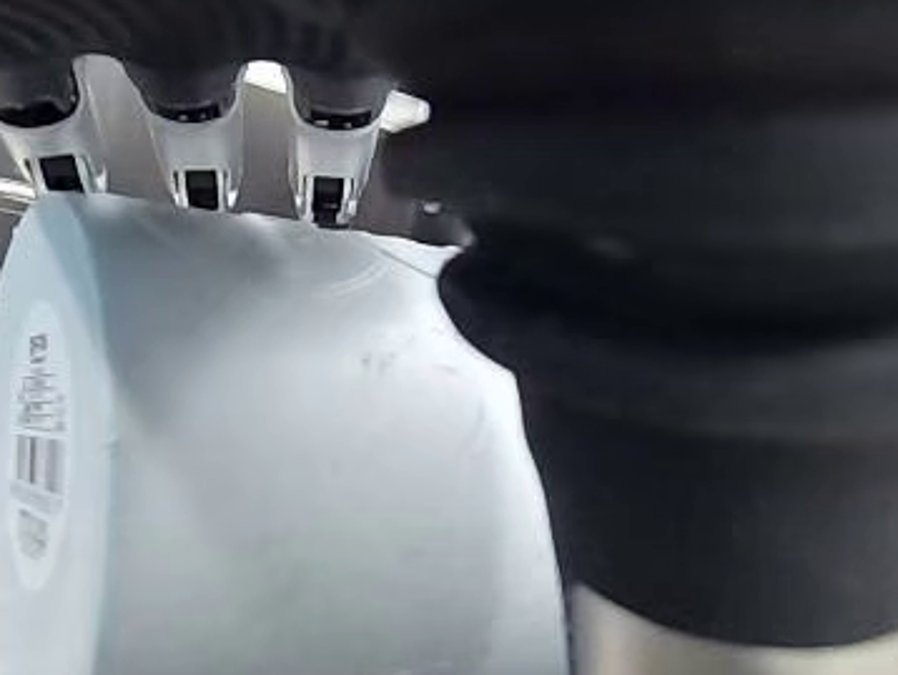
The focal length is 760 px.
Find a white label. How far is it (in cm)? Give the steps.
Pixel: (38, 430)
Edge pixels: (38, 302), (38, 585)
Apparent span = 585 − 302 = 283 px
Real span ≈ 4.1 cm
Depth = focal length × real span / apparent span = 760 × 4.1 / 283 = 11.0 cm
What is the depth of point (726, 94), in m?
0.04
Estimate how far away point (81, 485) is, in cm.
9.6
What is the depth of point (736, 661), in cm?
6.1
